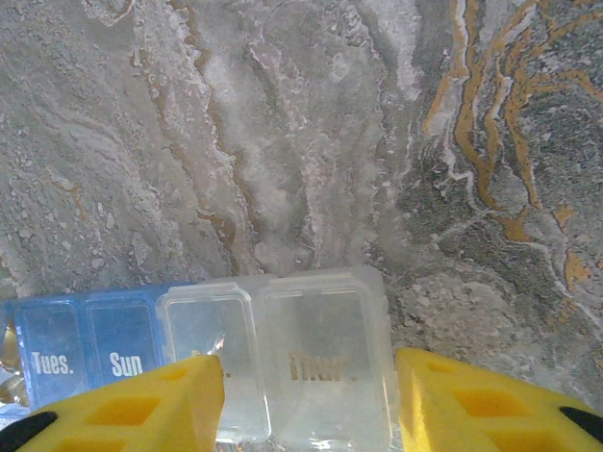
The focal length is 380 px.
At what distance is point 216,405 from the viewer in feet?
0.291

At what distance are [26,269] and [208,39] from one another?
0.116 meters

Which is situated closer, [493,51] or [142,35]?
[493,51]

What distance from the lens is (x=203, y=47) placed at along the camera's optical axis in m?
0.113

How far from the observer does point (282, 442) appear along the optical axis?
3.70 inches

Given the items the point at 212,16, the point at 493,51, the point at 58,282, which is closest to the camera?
the point at 493,51

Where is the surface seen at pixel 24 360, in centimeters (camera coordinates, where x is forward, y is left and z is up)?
(11.8, 8.8, -4.3)

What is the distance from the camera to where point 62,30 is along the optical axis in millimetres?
131

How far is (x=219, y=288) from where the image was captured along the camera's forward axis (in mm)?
92

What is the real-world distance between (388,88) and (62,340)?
0.387 feet

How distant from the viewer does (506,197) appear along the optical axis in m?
0.088

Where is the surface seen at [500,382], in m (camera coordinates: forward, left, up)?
(0.072, -0.038, -0.030)

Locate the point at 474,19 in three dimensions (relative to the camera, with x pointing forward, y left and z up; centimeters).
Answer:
(8.8, -4.1, 4.9)

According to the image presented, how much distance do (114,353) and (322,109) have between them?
9.0cm

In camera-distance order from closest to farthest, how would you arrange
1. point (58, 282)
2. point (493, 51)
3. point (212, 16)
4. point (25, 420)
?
point (25, 420)
point (493, 51)
point (212, 16)
point (58, 282)

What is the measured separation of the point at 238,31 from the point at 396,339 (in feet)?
0.320

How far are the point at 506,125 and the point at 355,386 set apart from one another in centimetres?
7.0

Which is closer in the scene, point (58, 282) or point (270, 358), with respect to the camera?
point (270, 358)

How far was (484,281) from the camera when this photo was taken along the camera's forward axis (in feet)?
0.301

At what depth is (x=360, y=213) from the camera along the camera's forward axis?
3.97 inches

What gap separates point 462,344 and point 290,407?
4.6 cm

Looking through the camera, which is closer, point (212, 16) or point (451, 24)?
point (451, 24)

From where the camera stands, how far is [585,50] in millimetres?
81
